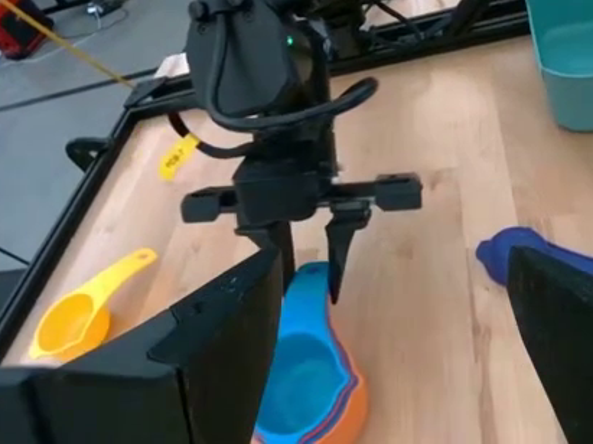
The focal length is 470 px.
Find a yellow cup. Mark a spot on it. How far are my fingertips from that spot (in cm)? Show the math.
Where the fingertips would meet: pixel (397, 270), depth ≈ 11.0 cm
Yellow cup: pixel (72, 327), depth ≈ 46.4 cm
Forward = object depth - fingertip depth = 46.4 - 11.0 = 35.4 cm
Right of the fingertips ≈ -29.2 cm
Down from the fingertips ≈ 12.0 cm
Straight-line distance = sqrt(forward^2 + right^2 + down^2) = sqrt(35.4^2 + (-29.2)^2 + 12.0^2) = 47.4 cm
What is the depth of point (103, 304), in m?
0.459
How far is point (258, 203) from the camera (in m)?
0.294
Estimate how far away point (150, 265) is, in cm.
51.3
